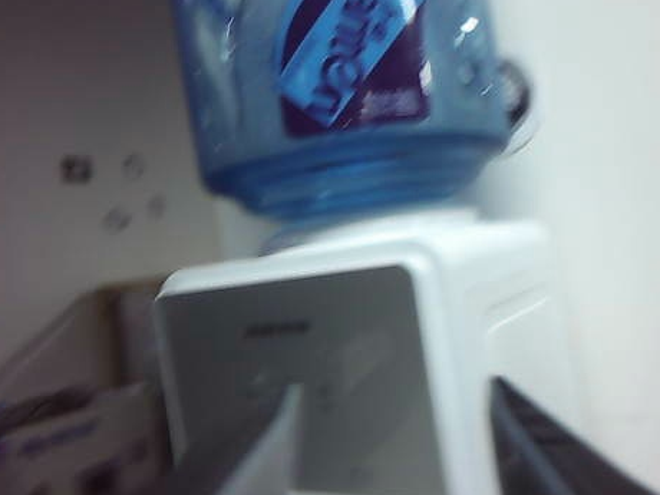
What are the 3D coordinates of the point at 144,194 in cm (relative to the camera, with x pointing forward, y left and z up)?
(261.2, 72.2, 20.9)

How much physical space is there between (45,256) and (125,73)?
81.0cm

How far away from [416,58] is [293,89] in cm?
9.3

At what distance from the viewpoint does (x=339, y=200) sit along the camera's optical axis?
48.1 centimetres

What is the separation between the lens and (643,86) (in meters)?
0.556

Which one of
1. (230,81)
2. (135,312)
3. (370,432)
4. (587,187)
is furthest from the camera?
(135,312)

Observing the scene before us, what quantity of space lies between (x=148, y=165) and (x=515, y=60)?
222.9 cm

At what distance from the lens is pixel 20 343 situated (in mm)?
2180

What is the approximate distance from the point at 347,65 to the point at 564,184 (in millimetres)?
259

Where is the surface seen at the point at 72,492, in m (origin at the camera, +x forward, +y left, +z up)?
(1.791, 0.666, -0.637)

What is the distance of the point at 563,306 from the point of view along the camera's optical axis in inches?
23.42

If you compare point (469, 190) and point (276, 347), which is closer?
point (276, 347)

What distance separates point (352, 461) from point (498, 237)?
0.198 meters

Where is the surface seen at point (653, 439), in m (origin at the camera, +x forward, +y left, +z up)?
(0.569, -0.287, -0.171)

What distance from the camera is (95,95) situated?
8.264ft

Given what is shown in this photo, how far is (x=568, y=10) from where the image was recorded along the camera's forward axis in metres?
0.588

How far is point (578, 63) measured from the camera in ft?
1.922

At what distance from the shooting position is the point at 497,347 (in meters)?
0.451

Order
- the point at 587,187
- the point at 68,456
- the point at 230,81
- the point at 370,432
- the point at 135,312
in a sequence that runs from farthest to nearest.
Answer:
the point at 135,312 > the point at 68,456 > the point at 587,187 > the point at 230,81 > the point at 370,432

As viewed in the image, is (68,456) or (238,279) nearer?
(238,279)

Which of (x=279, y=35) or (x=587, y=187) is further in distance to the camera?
(x=587, y=187)

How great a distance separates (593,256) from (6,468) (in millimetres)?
1619

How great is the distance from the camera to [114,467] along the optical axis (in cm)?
189.8
